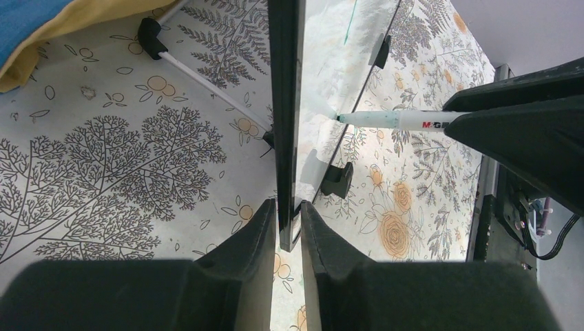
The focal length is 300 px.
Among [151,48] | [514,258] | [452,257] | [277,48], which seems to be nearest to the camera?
[277,48]

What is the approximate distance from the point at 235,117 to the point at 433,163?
0.245 meters

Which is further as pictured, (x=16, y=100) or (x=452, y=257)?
(x=452, y=257)

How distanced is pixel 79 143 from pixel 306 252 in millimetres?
133

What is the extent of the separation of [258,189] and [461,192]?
277mm

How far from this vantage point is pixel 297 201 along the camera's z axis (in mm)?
134

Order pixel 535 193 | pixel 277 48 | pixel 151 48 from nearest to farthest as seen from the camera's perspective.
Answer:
pixel 277 48
pixel 151 48
pixel 535 193

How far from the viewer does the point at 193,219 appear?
0.169 meters

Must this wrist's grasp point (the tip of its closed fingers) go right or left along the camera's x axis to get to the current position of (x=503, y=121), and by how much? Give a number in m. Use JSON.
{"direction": "right", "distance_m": 0.090}

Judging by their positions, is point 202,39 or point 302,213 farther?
point 202,39

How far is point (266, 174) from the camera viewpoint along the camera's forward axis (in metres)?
0.206

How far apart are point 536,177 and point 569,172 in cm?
1.3

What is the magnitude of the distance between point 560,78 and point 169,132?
0.631ft

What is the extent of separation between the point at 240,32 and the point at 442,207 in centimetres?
27.0

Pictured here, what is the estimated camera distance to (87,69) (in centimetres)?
15.9

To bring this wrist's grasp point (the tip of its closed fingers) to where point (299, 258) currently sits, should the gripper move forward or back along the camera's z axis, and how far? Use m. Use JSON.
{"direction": "forward", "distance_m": 0.053}

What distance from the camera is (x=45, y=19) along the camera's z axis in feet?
0.406

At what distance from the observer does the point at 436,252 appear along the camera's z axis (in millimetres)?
294

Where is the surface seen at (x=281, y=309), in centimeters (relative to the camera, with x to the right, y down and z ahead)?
(-0.8, 8.8, 18.5)

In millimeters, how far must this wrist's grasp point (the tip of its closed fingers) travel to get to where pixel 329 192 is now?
78

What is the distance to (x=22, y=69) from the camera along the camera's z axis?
0.443 ft

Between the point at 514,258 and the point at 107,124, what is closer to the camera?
the point at 107,124

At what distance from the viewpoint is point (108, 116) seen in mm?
159

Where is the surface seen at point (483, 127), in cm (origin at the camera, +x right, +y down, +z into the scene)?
(8.3, -1.8, 12.8)

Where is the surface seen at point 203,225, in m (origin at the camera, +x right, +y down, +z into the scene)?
(-0.052, 0.033, 0.172)

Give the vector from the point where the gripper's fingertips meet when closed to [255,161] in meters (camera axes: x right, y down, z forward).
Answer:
(-0.024, -0.024, 0.055)

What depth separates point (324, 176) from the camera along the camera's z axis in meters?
0.197
